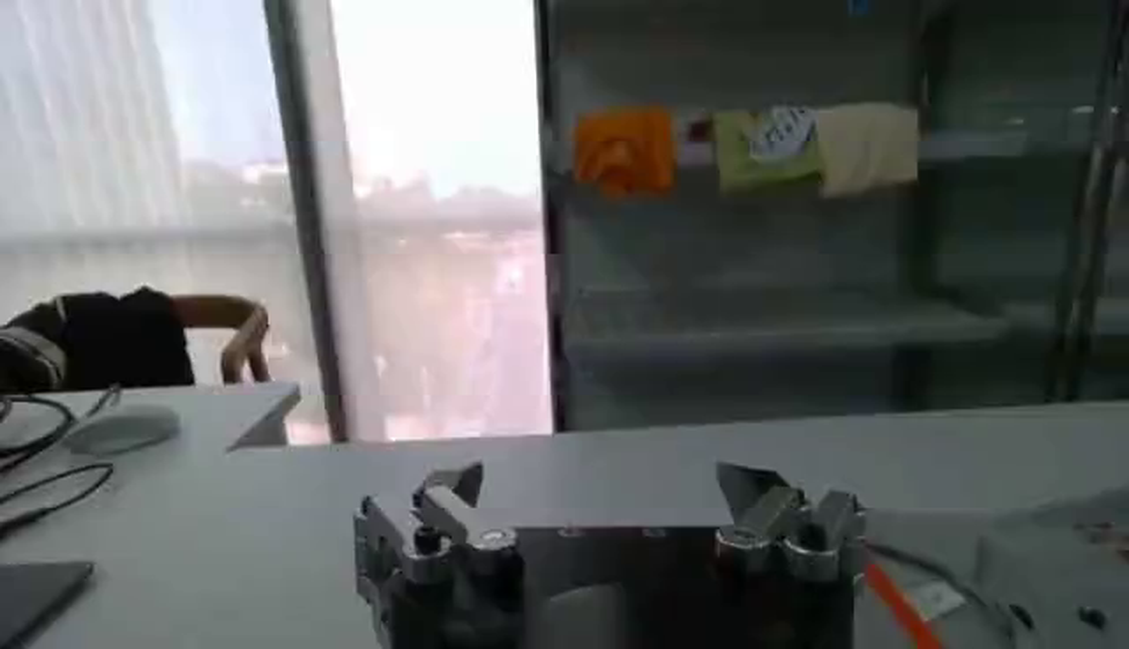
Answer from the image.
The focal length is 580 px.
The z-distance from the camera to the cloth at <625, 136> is 41 inches.
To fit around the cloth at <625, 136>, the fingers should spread 7 inches.
